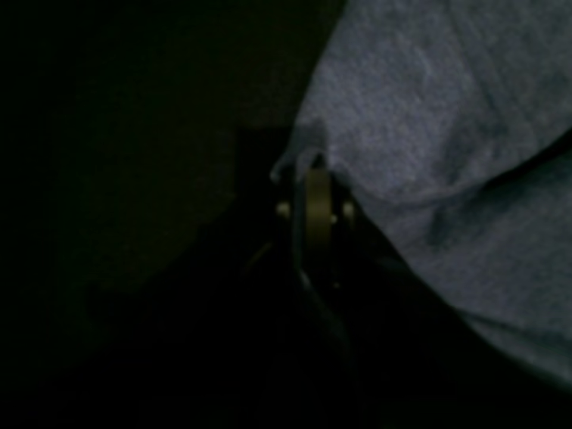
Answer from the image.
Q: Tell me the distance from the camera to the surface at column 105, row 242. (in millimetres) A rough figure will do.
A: 151
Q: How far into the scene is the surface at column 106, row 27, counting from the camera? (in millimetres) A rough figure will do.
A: 168
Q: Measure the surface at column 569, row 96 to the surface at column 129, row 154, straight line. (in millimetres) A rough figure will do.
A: 173
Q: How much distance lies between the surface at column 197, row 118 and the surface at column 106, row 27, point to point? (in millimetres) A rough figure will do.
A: 76
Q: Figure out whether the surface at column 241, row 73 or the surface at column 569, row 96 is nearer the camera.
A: surface at column 569, row 96
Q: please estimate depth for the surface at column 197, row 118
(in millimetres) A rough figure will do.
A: 144
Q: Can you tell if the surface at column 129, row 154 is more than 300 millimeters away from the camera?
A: no
